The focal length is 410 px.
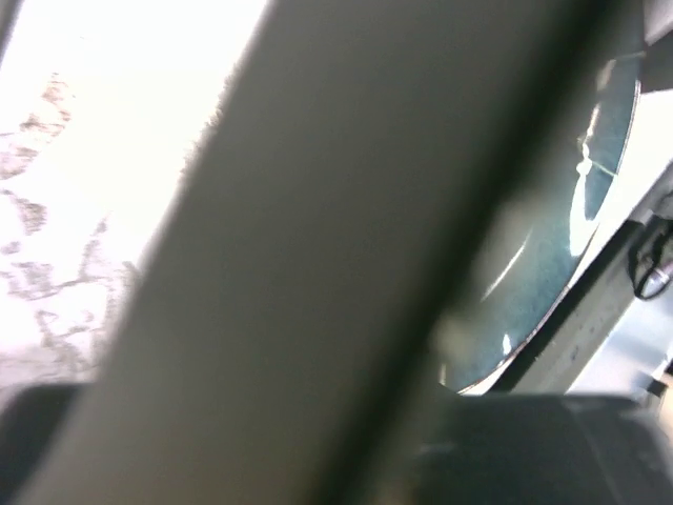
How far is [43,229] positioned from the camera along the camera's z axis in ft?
0.33

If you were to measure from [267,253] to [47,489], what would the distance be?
0.346 ft

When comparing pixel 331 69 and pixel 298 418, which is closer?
pixel 298 418

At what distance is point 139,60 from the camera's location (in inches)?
3.94

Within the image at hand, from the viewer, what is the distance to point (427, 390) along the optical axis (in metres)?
0.07

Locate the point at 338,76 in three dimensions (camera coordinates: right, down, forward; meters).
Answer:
(-0.001, -0.055, 0.127)

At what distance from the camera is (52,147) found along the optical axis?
0.315 feet

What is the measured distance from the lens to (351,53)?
12.7 centimetres

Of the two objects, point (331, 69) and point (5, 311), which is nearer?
point (5, 311)

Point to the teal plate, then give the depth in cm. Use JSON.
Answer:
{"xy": [556, 241], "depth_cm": 23.9}

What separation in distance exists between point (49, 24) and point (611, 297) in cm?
46.7

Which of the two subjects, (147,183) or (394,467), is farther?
(147,183)

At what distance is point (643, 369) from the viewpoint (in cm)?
63.8

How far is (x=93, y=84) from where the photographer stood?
96 millimetres

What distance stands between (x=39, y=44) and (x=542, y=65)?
0.19m

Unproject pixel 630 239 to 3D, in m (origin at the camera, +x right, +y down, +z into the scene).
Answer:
(0.273, -0.014, 0.386)

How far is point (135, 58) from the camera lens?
0.10 m

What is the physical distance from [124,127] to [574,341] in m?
0.41
